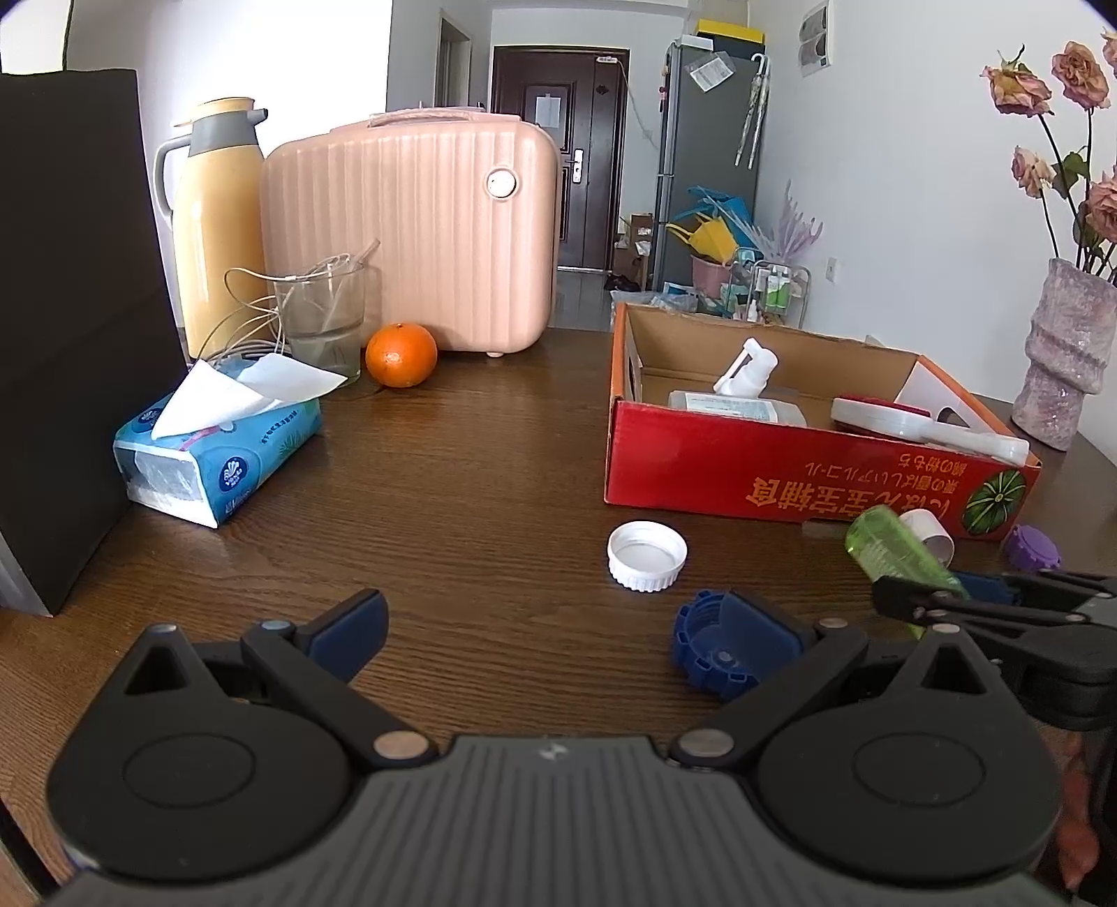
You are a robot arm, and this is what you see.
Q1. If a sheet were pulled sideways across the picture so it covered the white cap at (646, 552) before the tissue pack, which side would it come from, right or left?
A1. right

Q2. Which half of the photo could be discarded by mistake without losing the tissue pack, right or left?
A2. right

